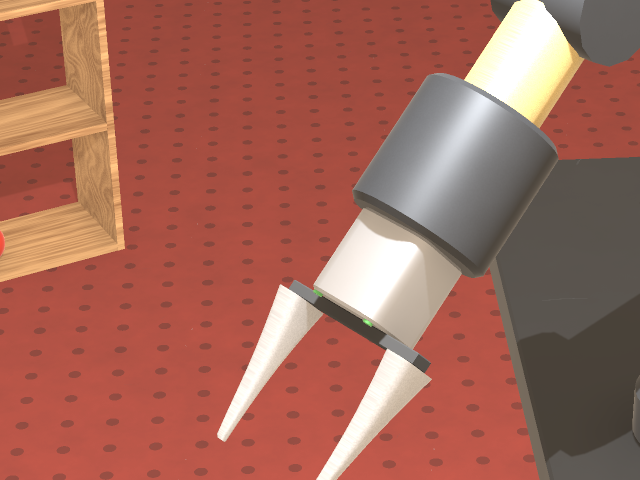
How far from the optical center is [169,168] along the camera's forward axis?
291.4 cm

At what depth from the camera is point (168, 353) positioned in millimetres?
2432

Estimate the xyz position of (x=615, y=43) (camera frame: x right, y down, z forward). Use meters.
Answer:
(0.138, -0.092, 0.854)

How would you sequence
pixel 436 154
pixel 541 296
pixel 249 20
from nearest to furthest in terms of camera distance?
1. pixel 436 154
2. pixel 541 296
3. pixel 249 20

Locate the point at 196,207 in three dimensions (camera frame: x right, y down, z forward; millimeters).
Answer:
(-189, -50, 2795)

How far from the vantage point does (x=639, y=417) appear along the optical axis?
1.055 m

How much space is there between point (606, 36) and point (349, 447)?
224 millimetres

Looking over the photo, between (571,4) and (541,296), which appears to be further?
(541,296)

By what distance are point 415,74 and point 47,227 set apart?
80.1 cm

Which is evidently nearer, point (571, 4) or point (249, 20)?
point (571, 4)

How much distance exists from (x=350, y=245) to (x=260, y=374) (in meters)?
0.077

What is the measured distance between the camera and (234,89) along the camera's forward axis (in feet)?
10.424

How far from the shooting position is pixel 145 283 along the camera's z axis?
259.6 cm

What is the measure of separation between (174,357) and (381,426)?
1613mm

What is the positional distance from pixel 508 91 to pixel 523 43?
0.078ft

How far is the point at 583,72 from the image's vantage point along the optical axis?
320.6cm

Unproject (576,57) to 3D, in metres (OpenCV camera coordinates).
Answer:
(0.120, -0.085, 0.853)

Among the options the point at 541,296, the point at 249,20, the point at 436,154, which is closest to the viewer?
the point at 436,154

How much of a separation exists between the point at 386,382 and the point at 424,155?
10.4cm

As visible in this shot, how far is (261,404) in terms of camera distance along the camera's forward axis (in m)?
2.320

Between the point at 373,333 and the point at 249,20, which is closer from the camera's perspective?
the point at 373,333

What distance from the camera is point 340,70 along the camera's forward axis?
3238 millimetres

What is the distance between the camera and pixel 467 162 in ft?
2.703
